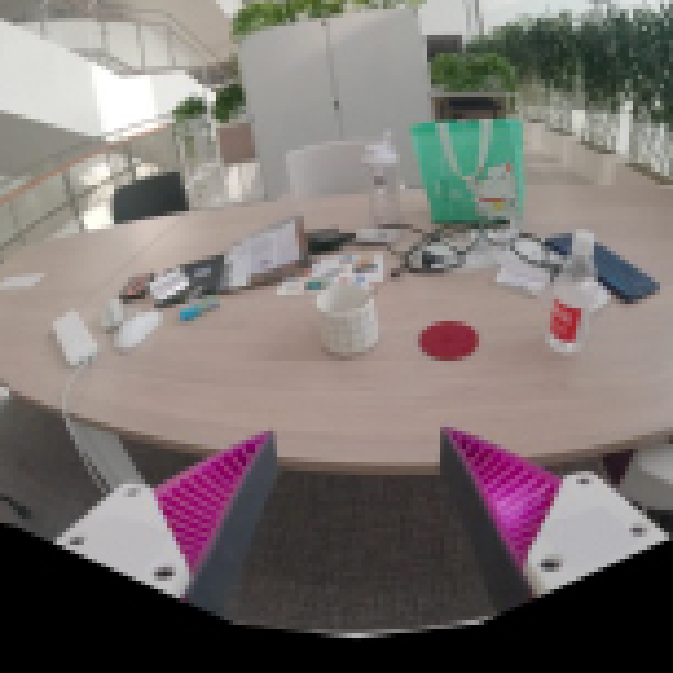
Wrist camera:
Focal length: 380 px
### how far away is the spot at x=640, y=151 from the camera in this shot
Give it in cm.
197.4 cm.

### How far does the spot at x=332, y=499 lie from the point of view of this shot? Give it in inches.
About 52.1 in.

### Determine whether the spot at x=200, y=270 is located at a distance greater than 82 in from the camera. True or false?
false

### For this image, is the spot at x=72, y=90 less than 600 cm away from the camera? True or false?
true

